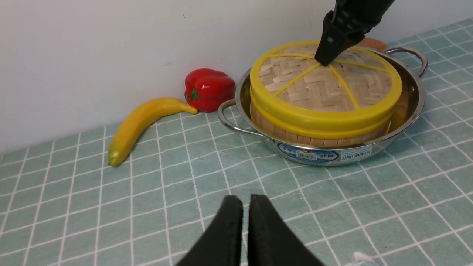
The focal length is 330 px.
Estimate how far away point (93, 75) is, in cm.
58.3
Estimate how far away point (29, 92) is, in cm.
57.1
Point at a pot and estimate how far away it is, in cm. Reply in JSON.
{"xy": [320, 156], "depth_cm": 44.6}
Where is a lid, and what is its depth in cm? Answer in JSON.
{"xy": [335, 97], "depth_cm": 45.3}
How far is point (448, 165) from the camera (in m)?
0.467
